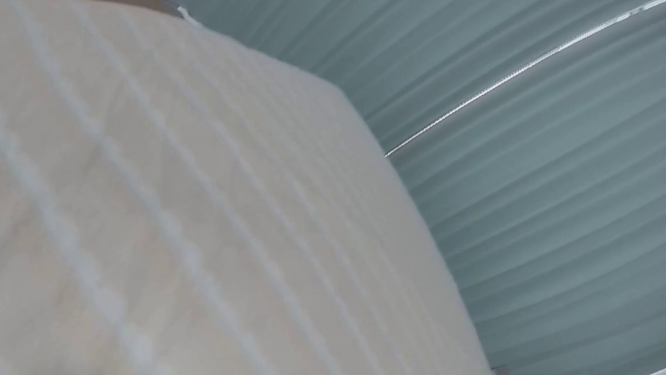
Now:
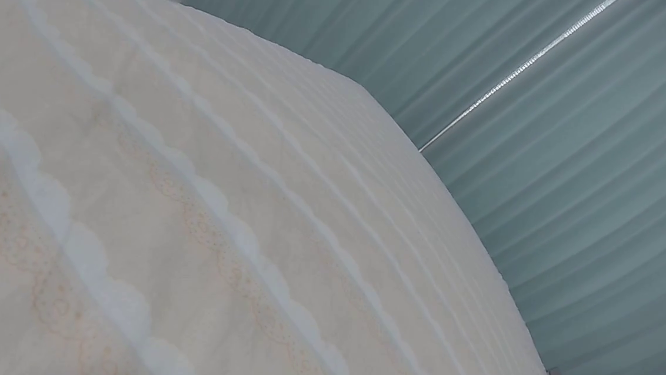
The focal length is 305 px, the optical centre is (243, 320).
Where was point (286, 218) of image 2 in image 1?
[227, 237]
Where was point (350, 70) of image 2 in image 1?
[335, 66]
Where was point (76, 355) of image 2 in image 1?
[83, 333]
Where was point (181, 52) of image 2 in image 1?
[161, 80]
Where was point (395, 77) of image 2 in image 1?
[377, 78]
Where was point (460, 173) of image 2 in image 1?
[428, 176]
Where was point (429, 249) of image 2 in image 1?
[364, 255]
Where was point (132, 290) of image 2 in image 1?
[115, 294]
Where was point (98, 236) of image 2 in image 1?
[95, 258]
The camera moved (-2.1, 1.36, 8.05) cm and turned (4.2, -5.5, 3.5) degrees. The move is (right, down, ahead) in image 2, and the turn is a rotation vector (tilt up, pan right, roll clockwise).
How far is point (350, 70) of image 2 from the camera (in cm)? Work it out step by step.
Same point in image 1: (335, 66)
Lens distortion: too large to triangulate
Depth by eye ≈ 115.8 cm
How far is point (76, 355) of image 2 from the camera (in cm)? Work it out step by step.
Same point in image 1: (83, 333)
Lens distortion: too large to triangulate
Depth by eye ≈ 9.6 cm
